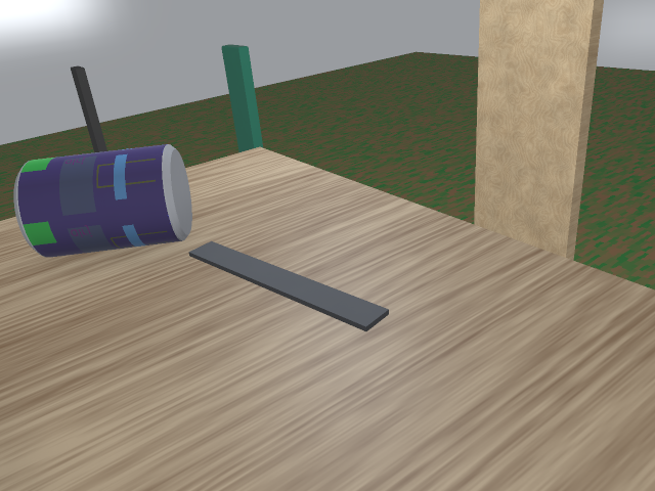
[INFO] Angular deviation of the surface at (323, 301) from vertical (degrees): 90°
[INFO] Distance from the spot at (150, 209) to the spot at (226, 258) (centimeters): 6 cm
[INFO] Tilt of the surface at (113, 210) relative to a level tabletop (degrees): 81°
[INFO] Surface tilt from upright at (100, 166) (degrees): 63°
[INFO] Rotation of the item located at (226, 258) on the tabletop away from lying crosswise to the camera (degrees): 42°
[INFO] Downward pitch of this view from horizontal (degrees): 27°
